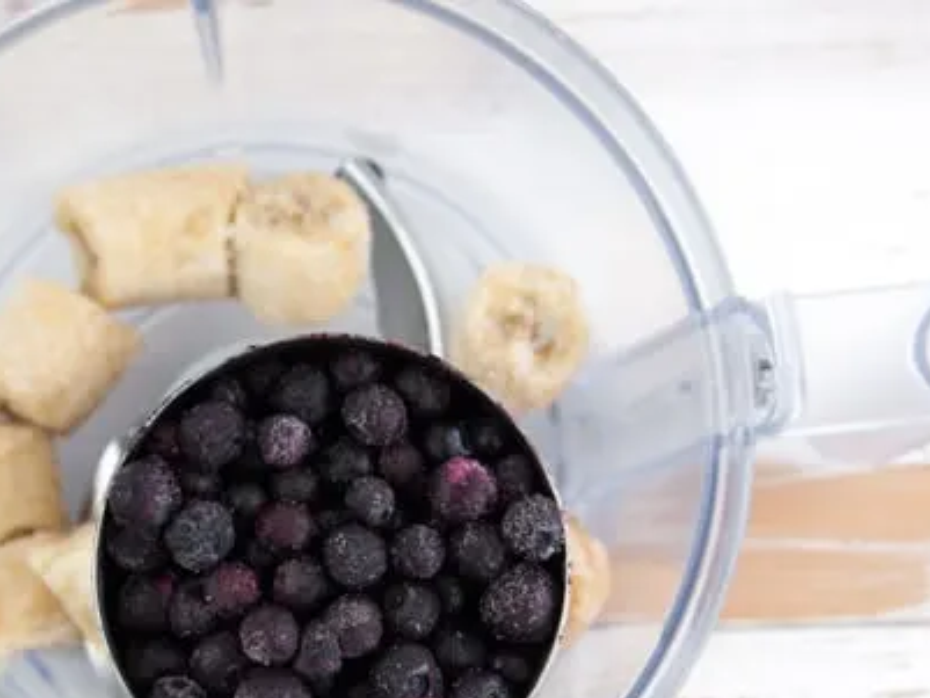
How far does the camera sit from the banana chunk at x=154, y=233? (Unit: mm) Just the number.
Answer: 478
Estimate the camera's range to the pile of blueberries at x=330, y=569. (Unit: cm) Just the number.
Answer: 42.3
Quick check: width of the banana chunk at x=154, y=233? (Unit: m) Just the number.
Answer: 0.027
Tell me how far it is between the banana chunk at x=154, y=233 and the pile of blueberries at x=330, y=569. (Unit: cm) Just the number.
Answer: 9.5
